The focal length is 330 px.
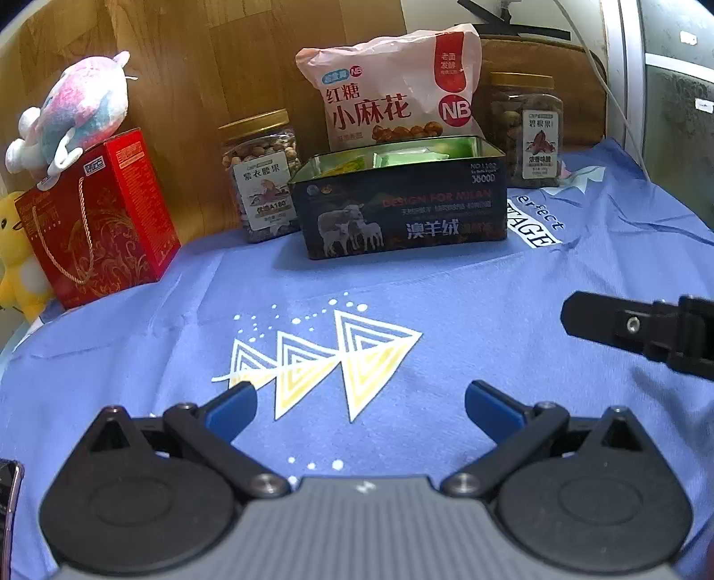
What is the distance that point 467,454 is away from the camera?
0.15 metres

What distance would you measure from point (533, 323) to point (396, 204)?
0.516 feet

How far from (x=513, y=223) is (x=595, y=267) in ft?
0.38

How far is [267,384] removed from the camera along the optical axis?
0.680 ft

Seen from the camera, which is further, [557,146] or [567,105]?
[567,105]

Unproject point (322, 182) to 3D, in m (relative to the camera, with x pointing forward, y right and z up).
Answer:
(0.281, -0.038, 0.109)

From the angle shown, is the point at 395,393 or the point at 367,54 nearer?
the point at 395,393

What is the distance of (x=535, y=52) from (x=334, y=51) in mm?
312

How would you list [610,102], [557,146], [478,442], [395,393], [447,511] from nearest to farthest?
1. [447,511]
2. [478,442]
3. [395,393]
4. [557,146]
5. [610,102]

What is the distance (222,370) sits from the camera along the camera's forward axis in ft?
0.72

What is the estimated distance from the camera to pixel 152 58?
28.9 centimetres

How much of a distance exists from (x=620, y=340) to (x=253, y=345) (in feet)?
0.74

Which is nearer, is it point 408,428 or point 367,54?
point 408,428

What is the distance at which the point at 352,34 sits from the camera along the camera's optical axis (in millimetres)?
333

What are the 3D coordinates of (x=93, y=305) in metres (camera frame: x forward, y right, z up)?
(0.320, -0.349, 0.000)

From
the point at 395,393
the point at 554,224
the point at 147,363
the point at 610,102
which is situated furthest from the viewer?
the point at 610,102

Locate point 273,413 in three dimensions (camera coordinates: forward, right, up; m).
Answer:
(0.188, -0.056, -0.065)

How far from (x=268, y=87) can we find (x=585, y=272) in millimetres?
431

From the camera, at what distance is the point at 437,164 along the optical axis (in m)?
0.26

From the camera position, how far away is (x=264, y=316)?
0.26 metres

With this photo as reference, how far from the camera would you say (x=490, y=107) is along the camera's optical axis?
1.247ft

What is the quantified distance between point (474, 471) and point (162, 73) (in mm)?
529

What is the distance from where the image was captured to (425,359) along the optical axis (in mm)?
203
